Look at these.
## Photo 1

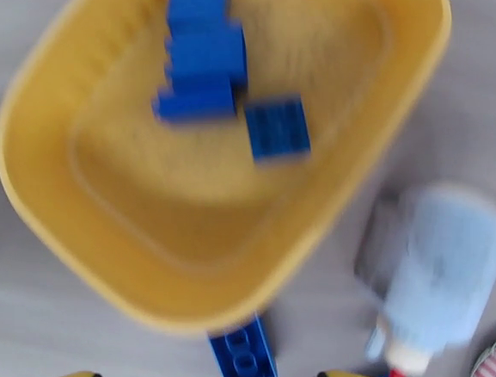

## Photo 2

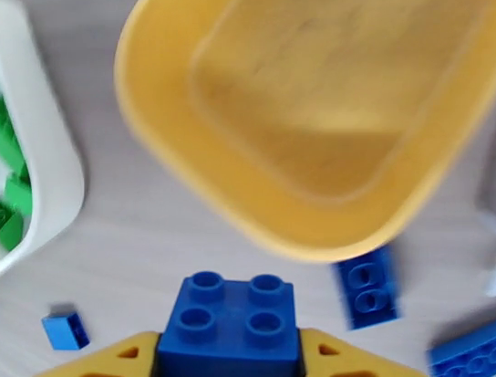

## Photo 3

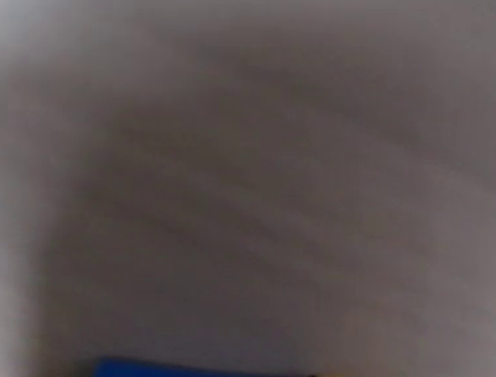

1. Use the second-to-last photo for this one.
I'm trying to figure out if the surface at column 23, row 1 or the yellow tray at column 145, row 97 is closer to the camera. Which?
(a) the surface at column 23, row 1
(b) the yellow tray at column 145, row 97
b
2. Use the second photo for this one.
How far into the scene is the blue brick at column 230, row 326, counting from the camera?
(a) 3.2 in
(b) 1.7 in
a
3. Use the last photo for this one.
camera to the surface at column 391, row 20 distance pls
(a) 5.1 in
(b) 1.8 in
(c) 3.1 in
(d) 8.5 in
c
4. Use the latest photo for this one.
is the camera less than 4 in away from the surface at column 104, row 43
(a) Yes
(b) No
a
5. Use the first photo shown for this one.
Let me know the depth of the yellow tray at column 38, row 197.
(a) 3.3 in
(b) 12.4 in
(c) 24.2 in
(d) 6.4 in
d
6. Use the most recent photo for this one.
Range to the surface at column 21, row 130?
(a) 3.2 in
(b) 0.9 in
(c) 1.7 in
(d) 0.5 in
a
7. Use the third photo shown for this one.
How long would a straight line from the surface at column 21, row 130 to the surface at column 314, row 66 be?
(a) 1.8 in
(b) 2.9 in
a
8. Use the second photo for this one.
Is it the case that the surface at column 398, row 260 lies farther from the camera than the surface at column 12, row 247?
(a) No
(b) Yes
a
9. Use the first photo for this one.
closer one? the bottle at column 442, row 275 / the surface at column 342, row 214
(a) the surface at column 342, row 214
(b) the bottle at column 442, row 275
b
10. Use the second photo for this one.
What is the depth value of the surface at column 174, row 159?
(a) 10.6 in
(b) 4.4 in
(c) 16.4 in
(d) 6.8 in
d
